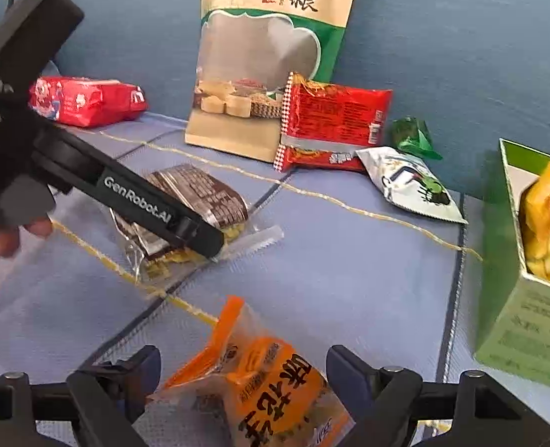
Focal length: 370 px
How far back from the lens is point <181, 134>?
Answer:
42.3cm
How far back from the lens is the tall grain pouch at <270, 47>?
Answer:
33.7cm
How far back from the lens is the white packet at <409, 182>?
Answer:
29.6cm
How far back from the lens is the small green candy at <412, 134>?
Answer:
32.6cm
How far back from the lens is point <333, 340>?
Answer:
19.4cm
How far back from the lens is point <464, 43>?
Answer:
31.2cm
